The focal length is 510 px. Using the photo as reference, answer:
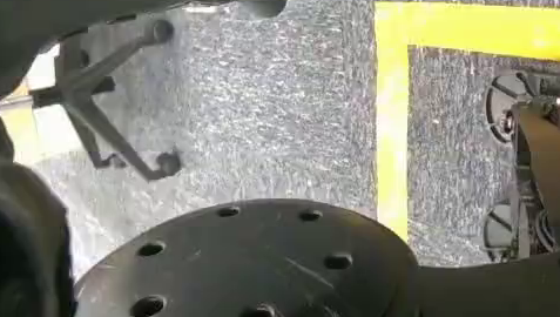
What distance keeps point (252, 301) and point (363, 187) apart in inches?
30.92

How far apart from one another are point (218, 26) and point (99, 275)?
101.5cm

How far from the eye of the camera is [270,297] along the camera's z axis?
0.15 m

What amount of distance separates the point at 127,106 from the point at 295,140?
31.03 inches

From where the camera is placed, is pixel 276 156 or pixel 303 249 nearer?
pixel 303 249

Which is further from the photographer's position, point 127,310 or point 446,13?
point 446,13

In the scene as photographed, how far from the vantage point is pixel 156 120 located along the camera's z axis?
1.51 metres

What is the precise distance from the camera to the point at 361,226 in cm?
18.4

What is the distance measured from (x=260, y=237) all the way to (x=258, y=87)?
920 mm

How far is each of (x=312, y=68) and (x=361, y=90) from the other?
0.404ft

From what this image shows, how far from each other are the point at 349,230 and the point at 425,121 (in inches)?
24.31

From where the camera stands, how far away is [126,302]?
15.8cm

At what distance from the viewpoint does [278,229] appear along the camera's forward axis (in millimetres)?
184

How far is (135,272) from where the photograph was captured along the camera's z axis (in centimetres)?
17.1

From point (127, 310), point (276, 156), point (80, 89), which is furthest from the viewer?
point (80, 89)

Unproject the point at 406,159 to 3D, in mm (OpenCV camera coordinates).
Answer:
(207, 1, 814)

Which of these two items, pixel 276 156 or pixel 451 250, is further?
pixel 276 156

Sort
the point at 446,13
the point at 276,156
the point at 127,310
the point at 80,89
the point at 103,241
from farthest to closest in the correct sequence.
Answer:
1. the point at 103,241
2. the point at 80,89
3. the point at 276,156
4. the point at 446,13
5. the point at 127,310

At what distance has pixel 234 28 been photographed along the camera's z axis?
109.2 centimetres

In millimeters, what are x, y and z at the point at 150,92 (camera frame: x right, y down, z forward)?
(-362, -191, 1490)

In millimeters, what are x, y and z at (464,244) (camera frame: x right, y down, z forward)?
(288, 135, 777)

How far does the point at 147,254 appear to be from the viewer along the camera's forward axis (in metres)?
0.19

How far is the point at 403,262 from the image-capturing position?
0.17 metres
